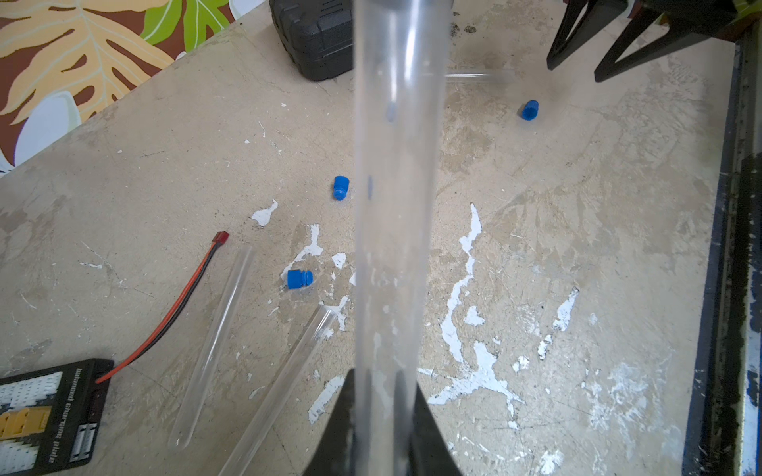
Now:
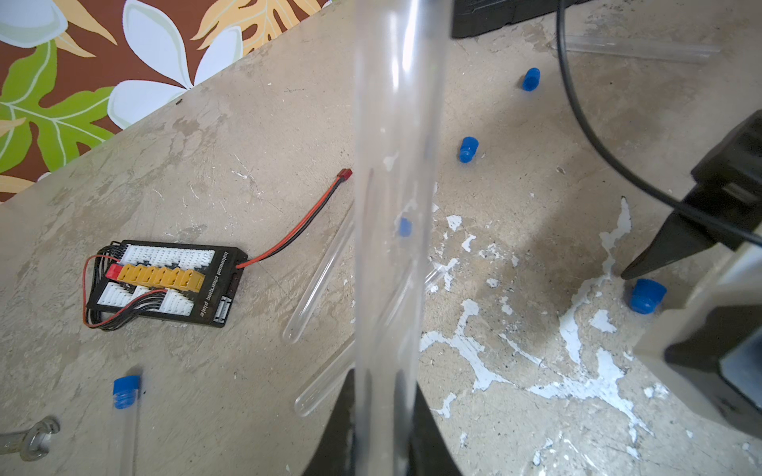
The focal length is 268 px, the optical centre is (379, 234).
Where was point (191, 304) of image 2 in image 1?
[34, 451]
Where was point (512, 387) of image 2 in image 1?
hidden
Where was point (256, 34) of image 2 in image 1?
[94, 97]
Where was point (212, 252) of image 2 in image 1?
[59, 374]
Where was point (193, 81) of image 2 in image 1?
[13, 162]
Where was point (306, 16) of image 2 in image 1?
[157, 70]
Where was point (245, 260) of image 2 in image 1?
[111, 368]
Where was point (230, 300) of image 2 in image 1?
[95, 425]
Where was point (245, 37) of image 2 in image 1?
[80, 101]
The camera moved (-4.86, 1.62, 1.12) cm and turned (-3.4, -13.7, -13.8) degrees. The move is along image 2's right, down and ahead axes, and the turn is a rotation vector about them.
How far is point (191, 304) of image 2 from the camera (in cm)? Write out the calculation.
Same point in image 1: (34, 451)
Lens distortion: small, but non-square pixels can throw off triangulation
Estimated depth: about 23.6 cm
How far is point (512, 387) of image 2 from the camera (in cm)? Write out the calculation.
Same point in image 1: hidden, so can't triangulate
Estimated depth: about 18.7 cm
